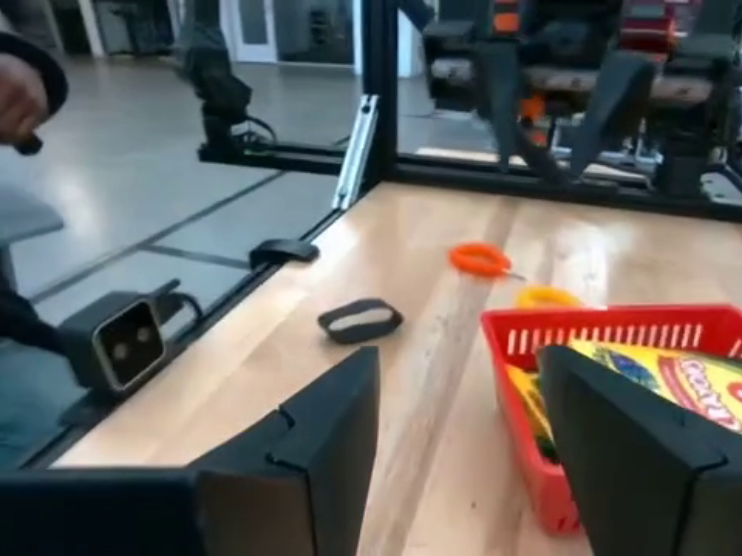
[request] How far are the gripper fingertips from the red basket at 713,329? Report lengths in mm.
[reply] Approx. 243 mm.
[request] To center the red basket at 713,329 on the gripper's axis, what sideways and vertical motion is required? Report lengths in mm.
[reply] Right 164 mm / down 73 mm.
